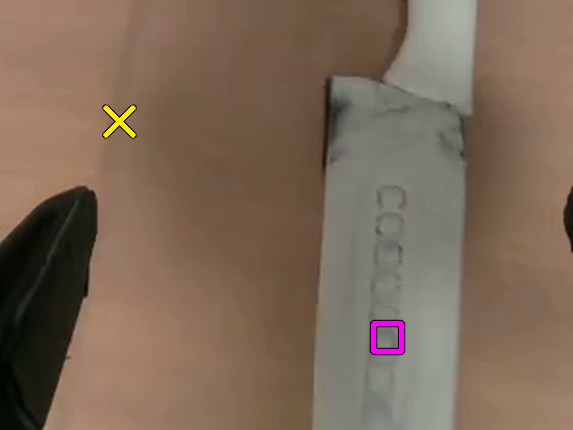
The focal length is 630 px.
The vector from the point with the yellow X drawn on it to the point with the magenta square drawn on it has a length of 11.0cm.
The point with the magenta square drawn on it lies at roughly 17.1cm from the camera.
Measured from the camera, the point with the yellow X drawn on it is 20.4cm away.
